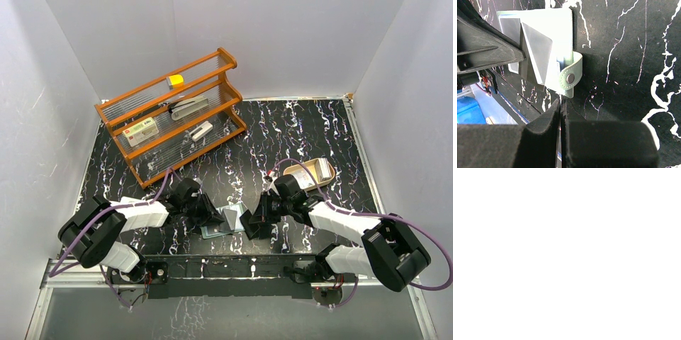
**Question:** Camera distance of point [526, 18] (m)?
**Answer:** approximately 0.17 metres

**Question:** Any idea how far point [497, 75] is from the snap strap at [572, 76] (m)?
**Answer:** approximately 0.30 metres

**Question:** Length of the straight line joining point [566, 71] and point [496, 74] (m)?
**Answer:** approximately 0.31 metres

